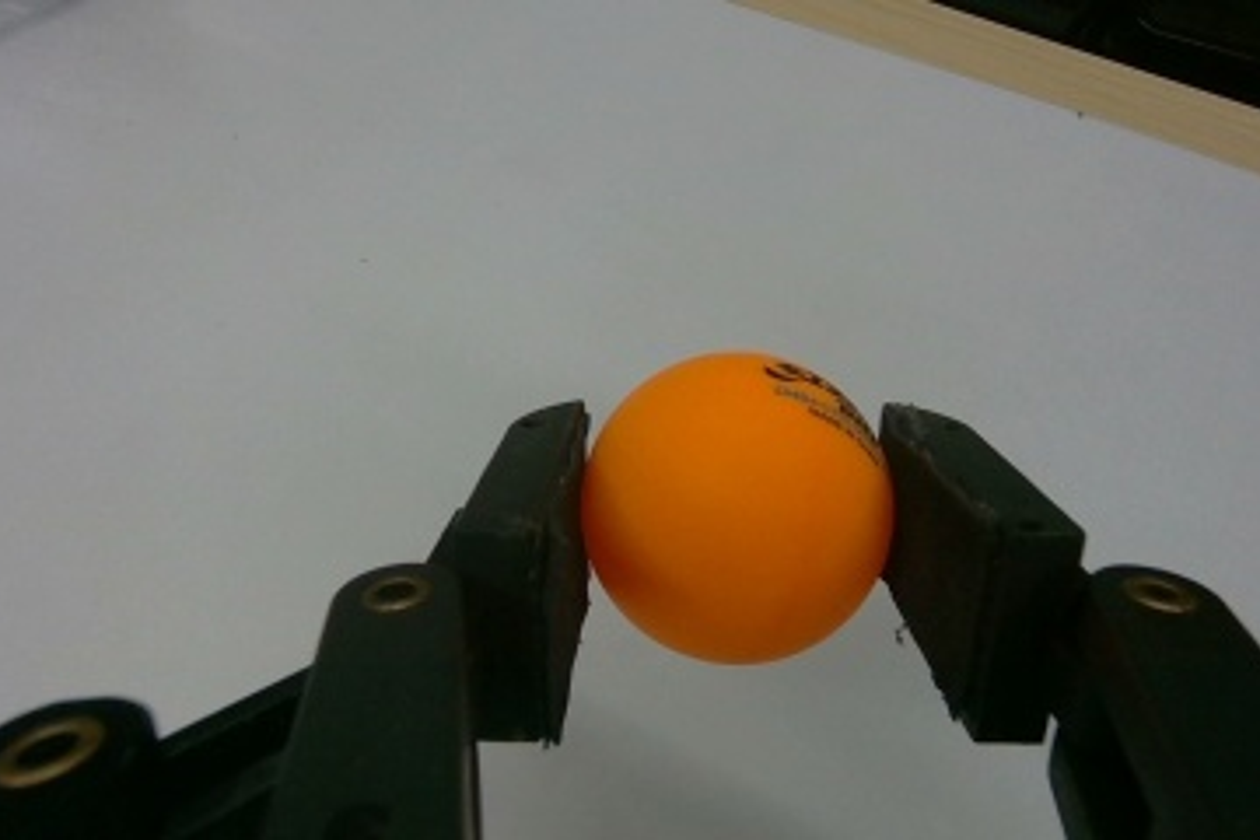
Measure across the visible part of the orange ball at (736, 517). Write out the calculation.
Actual span ≈ 3.4 cm
Opposite edges: (736, 355), (736, 663)
Span in pixels = 663 − 355 = 308 px
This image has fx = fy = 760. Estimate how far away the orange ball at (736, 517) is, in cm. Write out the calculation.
Distance from the camera = focal length × actual span ÷ span in pixels = 760 × 3.4 ÷ 308 = 8.4 cm
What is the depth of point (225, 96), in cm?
27.4
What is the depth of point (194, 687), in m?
0.165
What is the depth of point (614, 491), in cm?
8.4
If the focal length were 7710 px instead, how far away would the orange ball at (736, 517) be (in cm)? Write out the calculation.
Distance from the camera = focal length × actual span ÷ span in pixels = 7710 × 3.4 ÷ 308 = 85.1 cm
